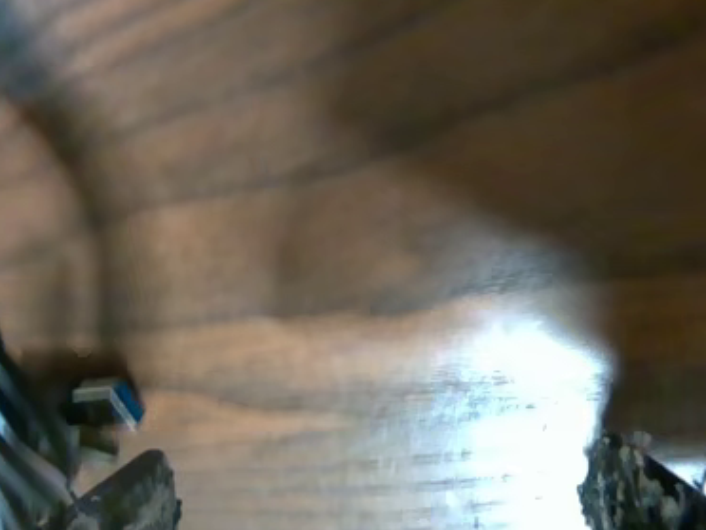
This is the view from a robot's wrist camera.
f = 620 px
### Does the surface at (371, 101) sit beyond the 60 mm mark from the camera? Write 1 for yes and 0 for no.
1

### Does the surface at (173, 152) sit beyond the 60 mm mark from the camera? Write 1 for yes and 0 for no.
1

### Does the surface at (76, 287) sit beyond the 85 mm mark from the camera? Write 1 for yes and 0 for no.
1

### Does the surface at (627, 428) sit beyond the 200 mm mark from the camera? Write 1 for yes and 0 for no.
0

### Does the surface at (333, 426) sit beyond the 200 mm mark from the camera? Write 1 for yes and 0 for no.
0

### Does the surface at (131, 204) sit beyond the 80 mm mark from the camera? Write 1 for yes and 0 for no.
1

